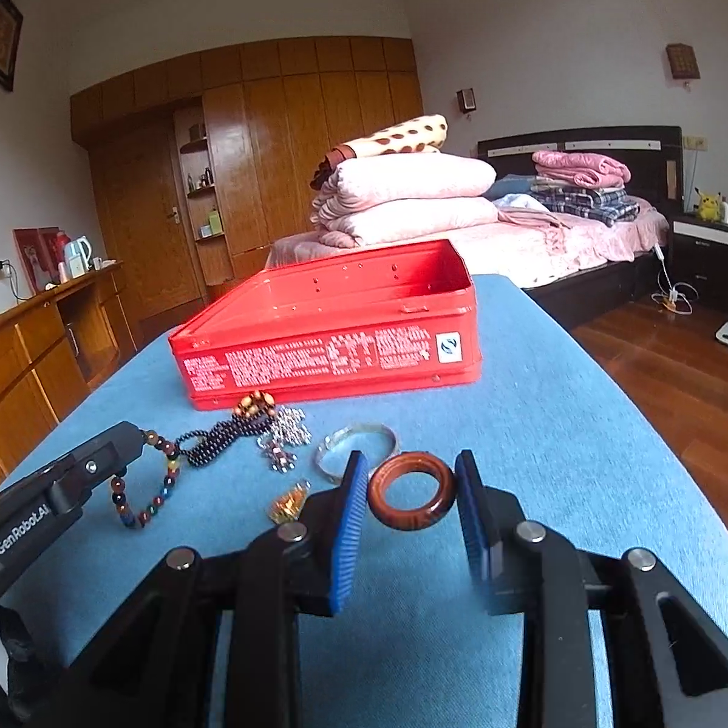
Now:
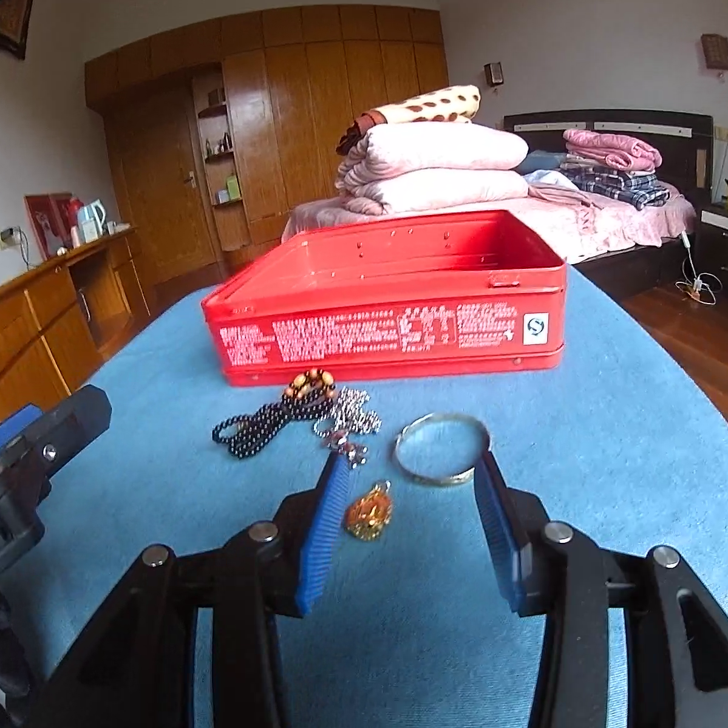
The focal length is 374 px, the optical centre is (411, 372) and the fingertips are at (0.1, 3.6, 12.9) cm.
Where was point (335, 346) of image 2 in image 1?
[277, 372]
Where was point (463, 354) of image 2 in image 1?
[387, 374]
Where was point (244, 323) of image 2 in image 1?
[203, 355]
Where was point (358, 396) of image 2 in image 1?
[295, 413]
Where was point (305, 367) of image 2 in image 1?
[252, 391]
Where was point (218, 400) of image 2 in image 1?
[185, 422]
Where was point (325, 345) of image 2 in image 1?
[269, 371]
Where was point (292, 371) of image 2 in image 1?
[244, 395]
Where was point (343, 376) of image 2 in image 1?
[287, 398]
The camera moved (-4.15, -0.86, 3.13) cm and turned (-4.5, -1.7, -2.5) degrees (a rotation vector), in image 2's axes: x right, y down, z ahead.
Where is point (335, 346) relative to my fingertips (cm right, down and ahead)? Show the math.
In image 1: (277, 372)
Lens distortion: too large to triangulate
Depth by eye ≈ 23.3 cm
Right of the camera = (x - centre x) * depth / focal length = (335 - 411) * 23.3 / 374 = -4.7 cm
Down from the camera = (y - centre y) * depth / focal length = (346 - 372) * 23.3 / 374 = -1.6 cm
Offset = (right, down, depth) - fingertips = (-4.7, -1.6, 23.3) - (0.1, 3.6, 12.9) = (-4.8, -5.2, 10.4) cm
Between the fingers? no
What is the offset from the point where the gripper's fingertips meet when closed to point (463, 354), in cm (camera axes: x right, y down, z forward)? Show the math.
In image 1: (387, 374)
Lens distortion: small
Without the rotation = (387, 374) rotated by (4.5, 1.7, 2.5) degrees = (399, 344)
Shift in x = 399 - 463 = -64 px
Pixels from centre = 399 - 411 = -12 px
Depth = (focal length * move right - pixels from centre * move ahead) / shift = (374 * (-4.15) - (-12) * 3.13) / (-64) = (-1552.1 - (-37.56)) / (-64) = -1514.54 / (-64) = 23.7 cm
Right of the camera = (x - centre x) * depth / focal length = (463 - 411) * 23.7 / 374 = 3.3 cm
Down from the camera = (y - centre y) * depth / focal length = (354 - 372) * 23.7 / 374 = -1.1 cm
Offset = (right, down, depth) - fingertips = (3.3, -1.1, 23.7) - (0.1, 3.6, 12.9) = (3.2, -4.7, 10.8) cm
Between the fingers? no
